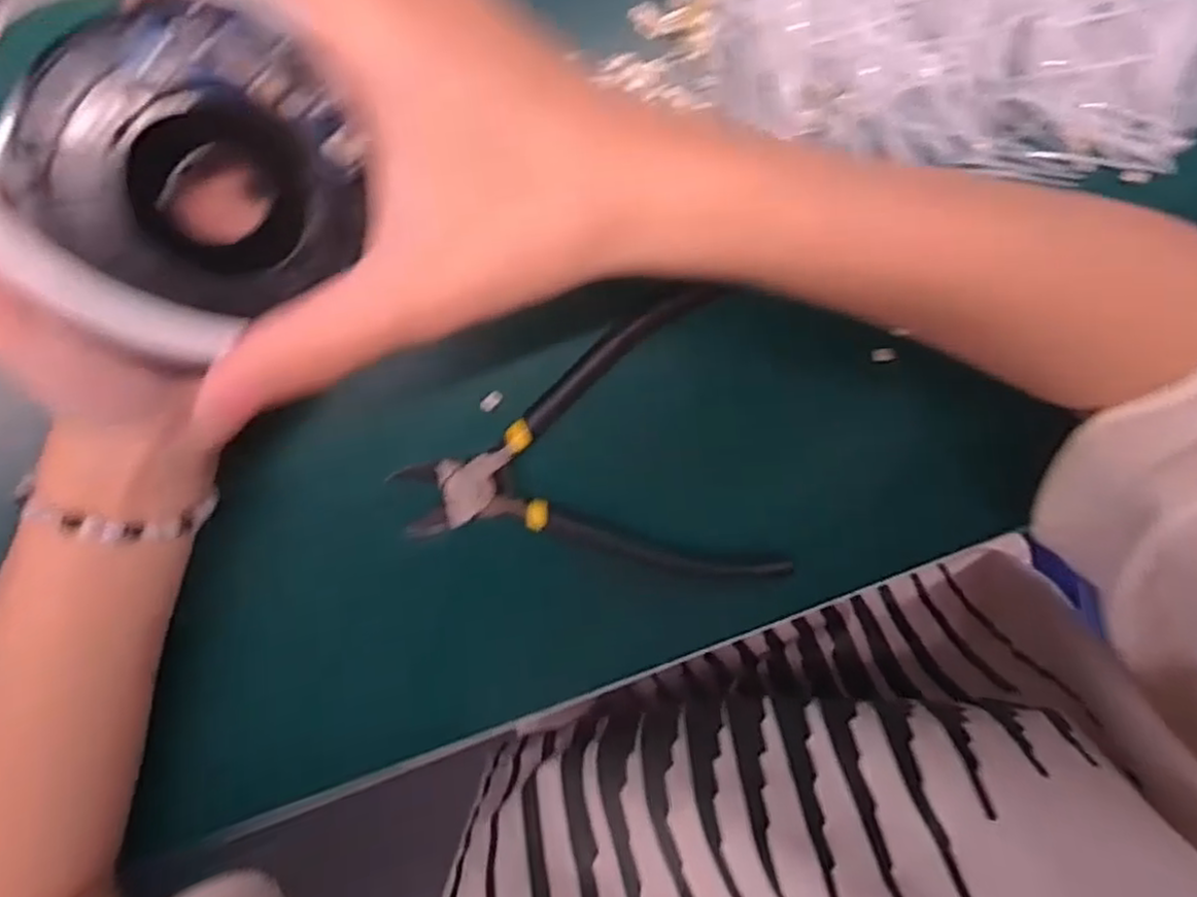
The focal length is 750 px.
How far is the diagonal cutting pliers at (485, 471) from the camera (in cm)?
28.4
